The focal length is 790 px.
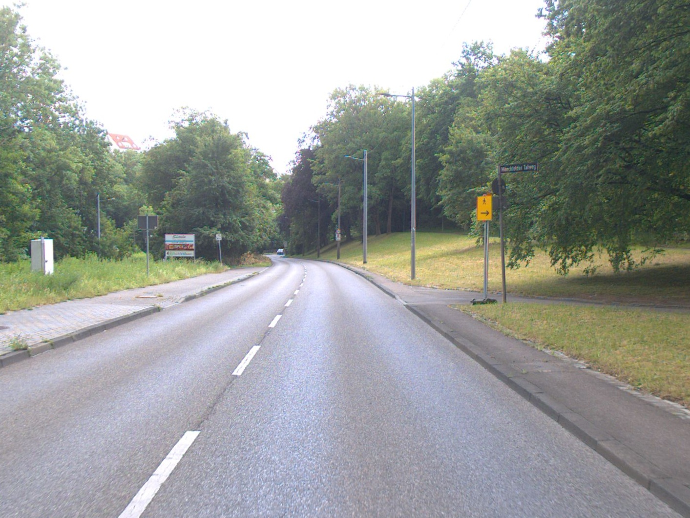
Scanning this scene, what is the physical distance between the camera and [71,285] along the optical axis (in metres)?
23.7

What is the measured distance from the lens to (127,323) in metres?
17.2

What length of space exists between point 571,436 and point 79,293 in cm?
1999

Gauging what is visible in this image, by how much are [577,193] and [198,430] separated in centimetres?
2129

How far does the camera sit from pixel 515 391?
8604 mm

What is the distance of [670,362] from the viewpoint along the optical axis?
8835mm

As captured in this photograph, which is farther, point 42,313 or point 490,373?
point 42,313

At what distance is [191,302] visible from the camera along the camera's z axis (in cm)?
2533

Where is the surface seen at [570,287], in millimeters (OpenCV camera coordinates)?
(7155, 865, 24911)

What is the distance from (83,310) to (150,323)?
3.06 m

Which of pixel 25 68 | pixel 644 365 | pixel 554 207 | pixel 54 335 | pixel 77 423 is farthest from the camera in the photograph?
pixel 25 68

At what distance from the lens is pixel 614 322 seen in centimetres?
1322

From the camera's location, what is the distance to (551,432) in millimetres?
6727

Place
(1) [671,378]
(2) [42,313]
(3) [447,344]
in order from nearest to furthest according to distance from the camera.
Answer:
(1) [671,378] → (3) [447,344] → (2) [42,313]

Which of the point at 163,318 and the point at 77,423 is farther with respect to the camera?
the point at 163,318

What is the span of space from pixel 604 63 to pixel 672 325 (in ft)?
19.5

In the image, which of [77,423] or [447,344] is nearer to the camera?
[77,423]

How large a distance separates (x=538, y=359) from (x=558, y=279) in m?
18.6

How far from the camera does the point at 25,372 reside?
10514mm

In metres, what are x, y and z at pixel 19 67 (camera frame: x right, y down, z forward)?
(-22.75, -12.72, 55.23)

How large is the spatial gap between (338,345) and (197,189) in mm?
62672

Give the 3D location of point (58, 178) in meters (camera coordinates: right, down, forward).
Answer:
(-26.73, -7.14, 73.95)

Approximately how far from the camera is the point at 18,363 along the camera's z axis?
11144 millimetres
